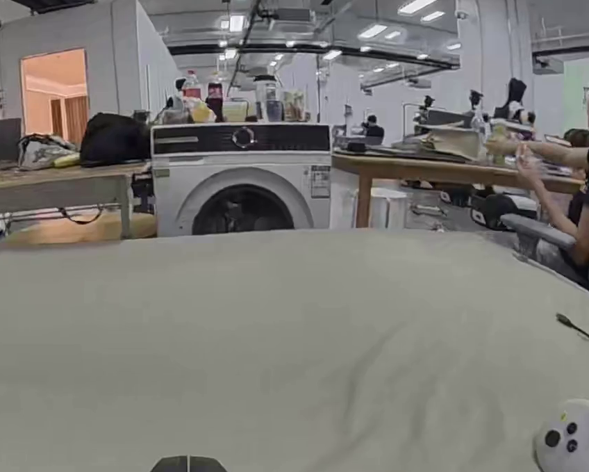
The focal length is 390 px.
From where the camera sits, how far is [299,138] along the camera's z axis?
4.156ft

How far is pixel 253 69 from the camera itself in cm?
750.9

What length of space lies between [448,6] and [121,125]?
24.462 ft

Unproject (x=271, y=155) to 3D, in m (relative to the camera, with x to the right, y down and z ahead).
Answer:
(-0.065, -0.256, 1.250)

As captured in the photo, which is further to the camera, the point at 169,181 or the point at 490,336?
the point at 169,181

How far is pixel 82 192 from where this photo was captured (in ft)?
3.391

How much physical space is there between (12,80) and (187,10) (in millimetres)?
3781

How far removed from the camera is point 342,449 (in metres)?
0.284

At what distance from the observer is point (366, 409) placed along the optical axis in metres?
0.336

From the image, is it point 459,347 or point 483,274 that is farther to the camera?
point 483,274

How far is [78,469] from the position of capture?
224 mm

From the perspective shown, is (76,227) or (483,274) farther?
(76,227)

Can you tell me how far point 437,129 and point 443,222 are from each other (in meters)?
2.652

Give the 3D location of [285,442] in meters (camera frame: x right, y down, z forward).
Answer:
(-0.001, 0.162, 0.287)

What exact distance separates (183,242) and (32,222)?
134.8 cm

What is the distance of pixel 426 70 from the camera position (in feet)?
24.968

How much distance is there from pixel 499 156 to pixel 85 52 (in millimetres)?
5810

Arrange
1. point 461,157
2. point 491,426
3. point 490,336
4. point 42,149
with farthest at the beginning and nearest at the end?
point 461,157 → point 42,149 → point 490,336 → point 491,426

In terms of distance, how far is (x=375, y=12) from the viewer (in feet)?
24.883

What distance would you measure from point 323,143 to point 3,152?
1.194 m

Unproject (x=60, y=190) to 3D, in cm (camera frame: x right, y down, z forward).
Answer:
(-65.3, -14.7, 98.4)

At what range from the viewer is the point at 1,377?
312 mm

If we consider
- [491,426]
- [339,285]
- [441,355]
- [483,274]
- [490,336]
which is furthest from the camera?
[483,274]
